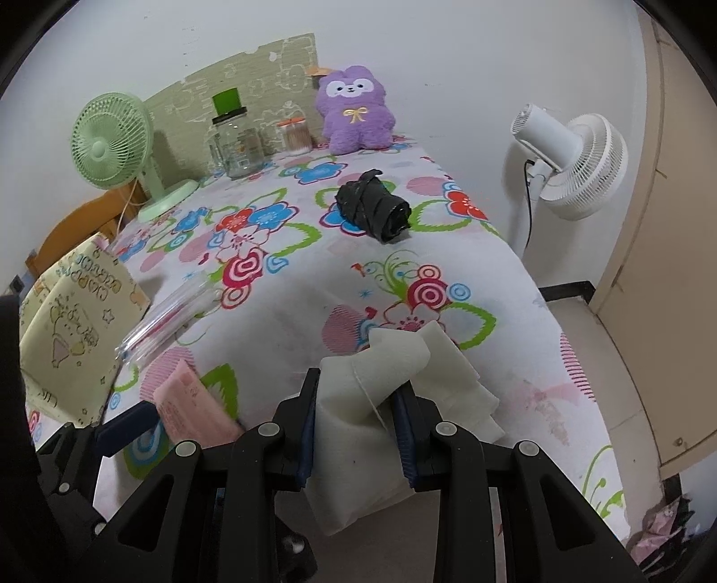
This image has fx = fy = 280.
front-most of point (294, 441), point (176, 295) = point (294, 441)
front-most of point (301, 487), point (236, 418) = point (301, 487)
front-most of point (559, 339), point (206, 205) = point (559, 339)
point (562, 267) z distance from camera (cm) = 87.8
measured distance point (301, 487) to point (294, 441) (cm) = 1.5
